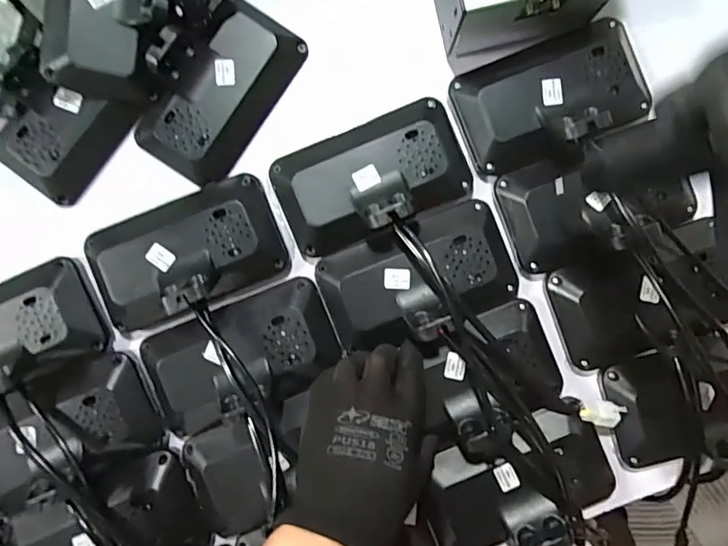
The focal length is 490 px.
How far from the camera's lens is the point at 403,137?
15.84 inches

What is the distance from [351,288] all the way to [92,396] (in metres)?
0.232

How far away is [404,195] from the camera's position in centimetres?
38.5

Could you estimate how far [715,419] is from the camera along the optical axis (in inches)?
15.38

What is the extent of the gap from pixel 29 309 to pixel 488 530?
43.4cm

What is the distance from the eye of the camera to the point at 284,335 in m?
0.407

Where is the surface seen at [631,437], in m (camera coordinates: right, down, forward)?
(0.226, 0.139, 0.409)

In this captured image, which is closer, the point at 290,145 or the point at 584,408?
the point at 584,408

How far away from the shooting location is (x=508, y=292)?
1.365ft

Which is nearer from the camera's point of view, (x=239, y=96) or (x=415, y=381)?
(x=415, y=381)

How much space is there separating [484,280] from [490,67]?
0.188 metres

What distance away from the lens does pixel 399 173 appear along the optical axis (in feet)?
1.316

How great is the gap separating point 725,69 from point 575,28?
0.269 meters

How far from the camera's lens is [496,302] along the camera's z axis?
41.8 cm

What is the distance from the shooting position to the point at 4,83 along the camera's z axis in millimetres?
395

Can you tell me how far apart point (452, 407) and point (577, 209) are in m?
0.195

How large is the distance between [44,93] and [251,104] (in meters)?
0.168

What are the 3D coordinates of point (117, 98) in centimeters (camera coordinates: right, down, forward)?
(-21.2, -15.1, 42.3)

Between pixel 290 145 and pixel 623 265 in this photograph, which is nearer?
pixel 623 265

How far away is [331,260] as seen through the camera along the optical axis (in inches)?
16.51

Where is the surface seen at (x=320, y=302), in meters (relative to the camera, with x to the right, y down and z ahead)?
(-0.037, 0.025, 0.419)
